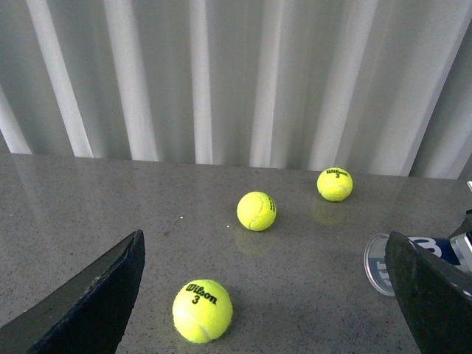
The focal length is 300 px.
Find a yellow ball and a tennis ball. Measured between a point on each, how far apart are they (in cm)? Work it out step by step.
Yellow ball: pixel (335, 180), depth ~ 57.5 cm
Tennis ball: pixel (202, 309), depth ~ 31.4 cm
Offset across the image ~ 26.9 cm
Depth offset = 57.5 - 31.4 = 26.1 cm
Total distance = sqrt(offset across the image**2 + depth offset**2) = sqrt(26.9**2 + 26.1**2) = 37.5 cm
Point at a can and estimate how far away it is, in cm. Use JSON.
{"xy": [443, 247], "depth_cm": 31.3}
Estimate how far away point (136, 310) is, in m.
0.368
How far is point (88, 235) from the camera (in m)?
0.482
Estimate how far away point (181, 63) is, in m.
0.608
